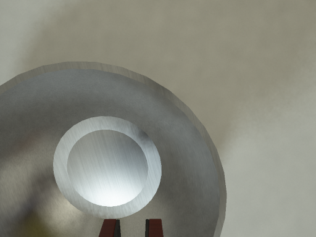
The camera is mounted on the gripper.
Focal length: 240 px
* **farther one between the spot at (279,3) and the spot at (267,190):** The spot at (267,190)
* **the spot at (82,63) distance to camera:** 9.7cm
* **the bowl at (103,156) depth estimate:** 14.5cm
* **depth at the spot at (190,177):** 12.9cm
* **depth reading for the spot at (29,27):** 13.6cm
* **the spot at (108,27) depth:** 13.5cm
